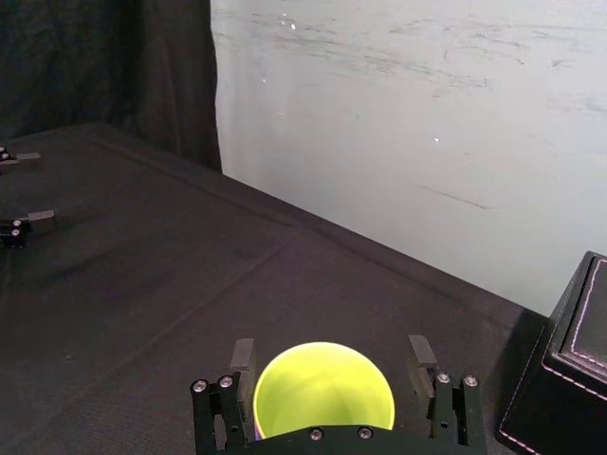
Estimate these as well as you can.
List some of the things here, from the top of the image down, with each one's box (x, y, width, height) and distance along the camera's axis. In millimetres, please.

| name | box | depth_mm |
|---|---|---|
| black leather box | [497, 252, 110, 203] | 213 |
| yellow cup | [253, 342, 142, 97] | 207 |

